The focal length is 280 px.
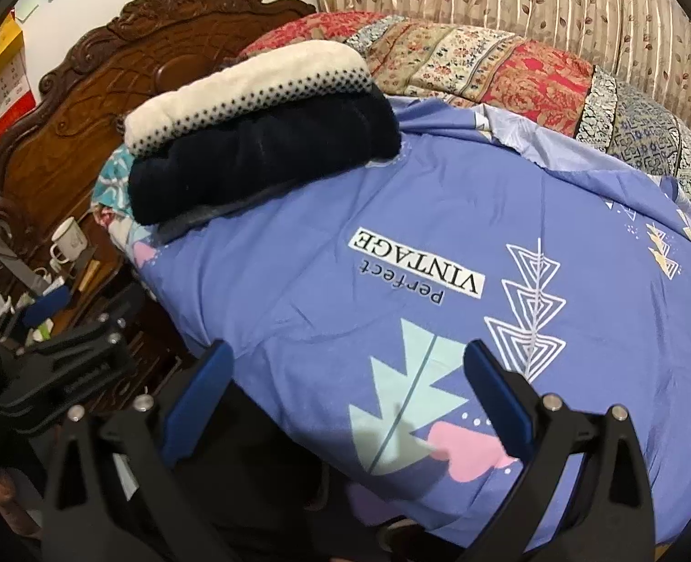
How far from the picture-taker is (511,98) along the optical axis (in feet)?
1.475

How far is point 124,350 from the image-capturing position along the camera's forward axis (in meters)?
0.096

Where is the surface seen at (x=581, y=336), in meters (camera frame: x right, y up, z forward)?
(0.266, -0.067, 0.230)

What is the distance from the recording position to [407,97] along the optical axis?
1.806 feet

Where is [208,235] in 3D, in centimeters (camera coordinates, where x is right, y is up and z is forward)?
(-21.3, 6.8, 39.7)

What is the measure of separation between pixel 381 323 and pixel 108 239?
2.230 feet

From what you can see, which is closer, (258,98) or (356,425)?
(356,425)

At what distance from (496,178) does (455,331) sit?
0.997ft

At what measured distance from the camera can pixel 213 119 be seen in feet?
1.116

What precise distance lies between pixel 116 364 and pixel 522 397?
16.3 cm

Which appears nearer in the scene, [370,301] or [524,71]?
[370,301]

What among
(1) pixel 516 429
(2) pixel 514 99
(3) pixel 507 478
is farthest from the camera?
(2) pixel 514 99

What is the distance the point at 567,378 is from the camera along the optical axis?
20.7 centimetres

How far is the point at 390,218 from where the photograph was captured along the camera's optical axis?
0.368 metres

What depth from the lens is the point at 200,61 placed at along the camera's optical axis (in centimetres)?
70.0

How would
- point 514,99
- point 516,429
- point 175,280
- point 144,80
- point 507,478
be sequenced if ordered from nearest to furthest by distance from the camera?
point 516,429 → point 507,478 → point 175,280 → point 514,99 → point 144,80

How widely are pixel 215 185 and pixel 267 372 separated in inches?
11.44

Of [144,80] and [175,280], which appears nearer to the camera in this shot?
[175,280]

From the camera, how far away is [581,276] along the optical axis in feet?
0.905

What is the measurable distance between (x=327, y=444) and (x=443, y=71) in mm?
764

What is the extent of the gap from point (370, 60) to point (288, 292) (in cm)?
72.6

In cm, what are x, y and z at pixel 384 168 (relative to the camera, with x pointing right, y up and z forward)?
(6.5, 18.9, 44.3)

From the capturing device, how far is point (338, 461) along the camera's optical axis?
0.221 metres
